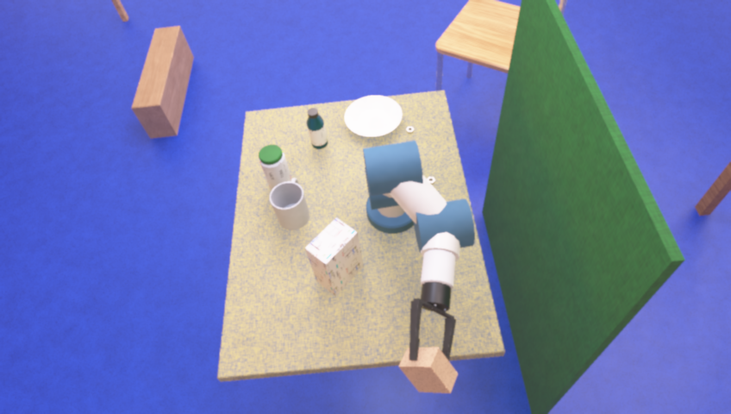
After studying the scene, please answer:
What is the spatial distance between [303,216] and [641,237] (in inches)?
30.48

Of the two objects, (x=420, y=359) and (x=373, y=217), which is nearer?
(x=420, y=359)

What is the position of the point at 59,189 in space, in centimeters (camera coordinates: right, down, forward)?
(-151.1, -8.7, 245.7)

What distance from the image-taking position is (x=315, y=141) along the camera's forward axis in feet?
4.747

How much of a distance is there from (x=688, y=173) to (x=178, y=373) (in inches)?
89.90

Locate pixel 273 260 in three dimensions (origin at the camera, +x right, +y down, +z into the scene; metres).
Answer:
(-0.234, 0.135, 1.268)

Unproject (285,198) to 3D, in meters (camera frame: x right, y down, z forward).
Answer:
(-0.214, -0.022, 1.335)

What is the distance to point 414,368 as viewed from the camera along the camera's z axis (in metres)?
0.944

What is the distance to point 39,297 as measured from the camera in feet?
6.929

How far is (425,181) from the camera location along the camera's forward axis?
107.9 centimetres

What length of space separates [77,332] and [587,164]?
6.489 feet

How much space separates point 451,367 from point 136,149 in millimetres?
2185

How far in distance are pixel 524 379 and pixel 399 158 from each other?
1087mm

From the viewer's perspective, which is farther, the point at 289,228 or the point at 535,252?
the point at 535,252

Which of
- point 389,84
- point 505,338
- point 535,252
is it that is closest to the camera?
point 535,252

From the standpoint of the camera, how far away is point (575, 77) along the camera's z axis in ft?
3.438

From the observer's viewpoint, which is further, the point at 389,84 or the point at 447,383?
the point at 389,84

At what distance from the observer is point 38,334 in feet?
6.602

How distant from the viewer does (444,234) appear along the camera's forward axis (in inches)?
41.54

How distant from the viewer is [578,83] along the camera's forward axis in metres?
1.034

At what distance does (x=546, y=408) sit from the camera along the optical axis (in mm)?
1506

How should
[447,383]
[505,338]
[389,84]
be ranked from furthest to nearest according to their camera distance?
[389,84]
[505,338]
[447,383]

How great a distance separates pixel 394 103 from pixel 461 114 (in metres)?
1.080
